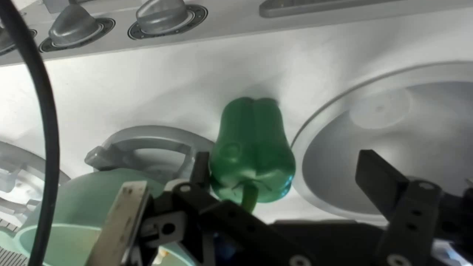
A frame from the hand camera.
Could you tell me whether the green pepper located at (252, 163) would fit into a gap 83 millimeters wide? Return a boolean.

true

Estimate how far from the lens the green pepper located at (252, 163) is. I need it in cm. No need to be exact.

13

